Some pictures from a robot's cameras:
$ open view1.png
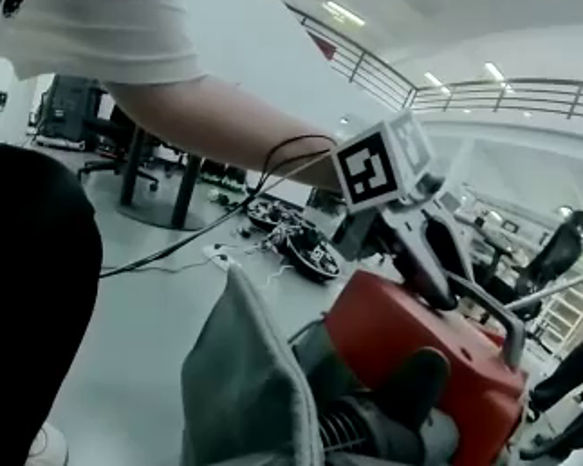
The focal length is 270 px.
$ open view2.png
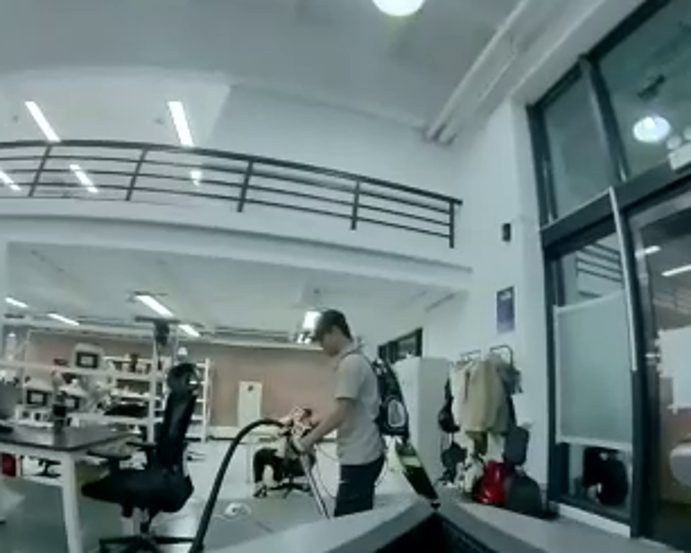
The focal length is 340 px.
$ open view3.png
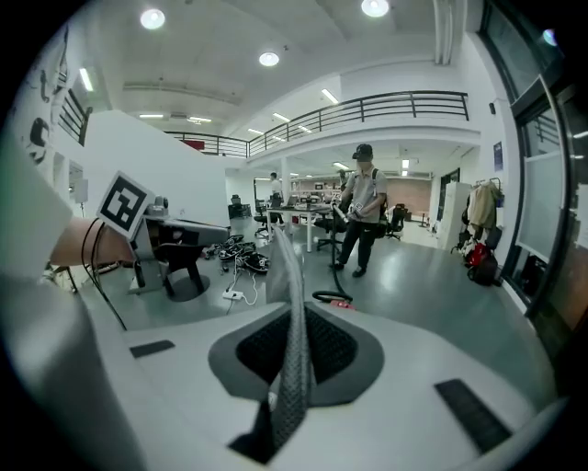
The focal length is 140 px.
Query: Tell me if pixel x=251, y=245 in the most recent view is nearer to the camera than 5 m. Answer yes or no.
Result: Yes
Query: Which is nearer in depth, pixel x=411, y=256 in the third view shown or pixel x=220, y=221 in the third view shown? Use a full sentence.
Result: Measured from the camera, the closer of pixel x=411, y=256 in the third view shown and pixel x=220, y=221 in the third view shown is pixel x=411, y=256 in the third view shown.
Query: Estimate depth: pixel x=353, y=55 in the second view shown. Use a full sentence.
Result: The range from the camera to pixel x=353, y=55 in the second view shown is 4.404 m.
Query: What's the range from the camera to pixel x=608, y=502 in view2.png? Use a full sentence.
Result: Pixel x=608, y=502 in view2.png appears at a camera distance of 1.788 m.
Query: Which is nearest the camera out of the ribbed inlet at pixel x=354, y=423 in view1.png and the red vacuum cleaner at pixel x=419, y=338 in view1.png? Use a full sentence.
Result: Of the red vacuum cleaner at pixel x=419, y=338 in view1.png and the ribbed inlet at pixel x=354, y=423 in view1.png, the one nearer the lens is the ribbed inlet.
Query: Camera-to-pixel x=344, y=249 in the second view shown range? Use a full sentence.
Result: Seen from the camera, pixel x=344, y=249 in the second view shown lies at a depth of 3.859 m.
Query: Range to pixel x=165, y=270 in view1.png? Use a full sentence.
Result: From the lens, pixel x=165, y=270 in view1.png is about 1.045 m away.
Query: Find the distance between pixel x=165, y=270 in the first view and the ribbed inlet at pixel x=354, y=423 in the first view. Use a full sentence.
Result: Measured point to point, pixel x=165, y=270 in the first view and the ribbed inlet at pixel x=354, y=423 in the first view are 1.071 m apart.
